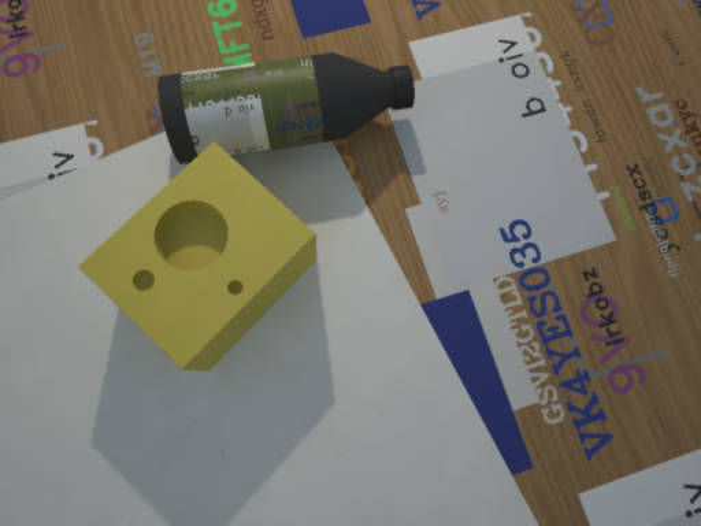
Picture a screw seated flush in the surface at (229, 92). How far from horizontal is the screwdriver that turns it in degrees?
85 deg
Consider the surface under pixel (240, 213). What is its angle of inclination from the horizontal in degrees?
0 deg
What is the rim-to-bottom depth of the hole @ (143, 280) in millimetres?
7 mm
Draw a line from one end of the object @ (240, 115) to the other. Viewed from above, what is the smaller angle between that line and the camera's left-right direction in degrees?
11 deg
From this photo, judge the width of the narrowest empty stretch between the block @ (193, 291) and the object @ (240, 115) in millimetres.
10 mm
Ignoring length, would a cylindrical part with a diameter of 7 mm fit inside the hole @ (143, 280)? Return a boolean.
true
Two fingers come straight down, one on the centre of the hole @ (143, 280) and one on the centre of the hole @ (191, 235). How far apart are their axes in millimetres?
37 mm
